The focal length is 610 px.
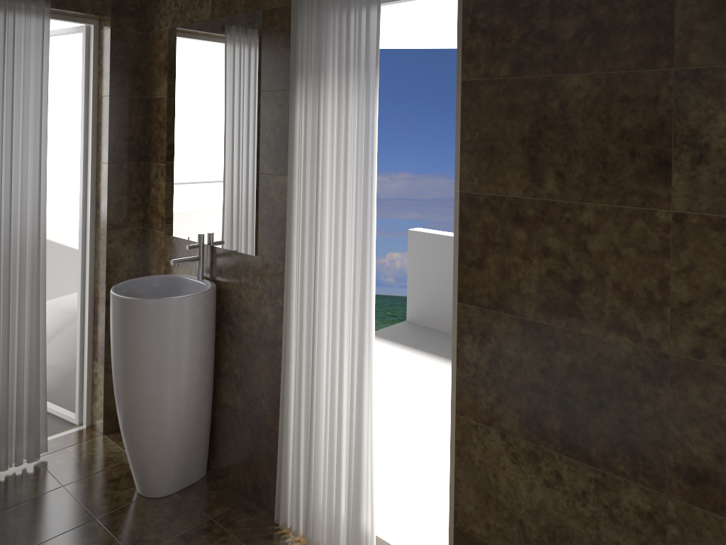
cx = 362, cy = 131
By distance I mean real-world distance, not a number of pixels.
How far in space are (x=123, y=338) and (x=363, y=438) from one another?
1109mm

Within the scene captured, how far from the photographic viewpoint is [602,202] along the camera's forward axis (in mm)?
1660

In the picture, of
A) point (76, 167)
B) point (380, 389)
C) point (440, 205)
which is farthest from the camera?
point (440, 205)

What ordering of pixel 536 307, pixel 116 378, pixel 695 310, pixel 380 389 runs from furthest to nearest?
1. pixel 380 389
2. pixel 116 378
3. pixel 536 307
4. pixel 695 310

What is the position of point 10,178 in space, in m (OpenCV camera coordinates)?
(-1.64, 0.22, 2.85)

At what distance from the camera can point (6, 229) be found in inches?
112

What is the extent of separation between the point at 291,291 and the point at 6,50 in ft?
5.77

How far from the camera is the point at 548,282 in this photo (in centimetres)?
176

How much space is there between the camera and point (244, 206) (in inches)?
108

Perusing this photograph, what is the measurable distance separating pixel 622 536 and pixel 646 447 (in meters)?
0.26

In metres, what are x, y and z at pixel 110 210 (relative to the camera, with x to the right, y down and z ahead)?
(-1.34, 0.42, 3.24)

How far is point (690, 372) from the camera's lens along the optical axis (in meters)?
1.51

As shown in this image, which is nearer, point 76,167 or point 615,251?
point 615,251

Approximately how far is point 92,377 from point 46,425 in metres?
0.35

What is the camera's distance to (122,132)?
3.29 m

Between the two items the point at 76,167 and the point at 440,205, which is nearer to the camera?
the point at 76,167

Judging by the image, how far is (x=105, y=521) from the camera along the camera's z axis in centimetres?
251

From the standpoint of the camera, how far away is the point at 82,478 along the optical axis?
2822 millimetres

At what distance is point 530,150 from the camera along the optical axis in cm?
180

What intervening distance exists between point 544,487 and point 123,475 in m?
2.04

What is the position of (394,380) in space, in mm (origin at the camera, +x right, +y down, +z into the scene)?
(209, 1653, 4067)

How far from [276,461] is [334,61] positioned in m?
1.69

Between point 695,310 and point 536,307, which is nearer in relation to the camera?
point 695,310
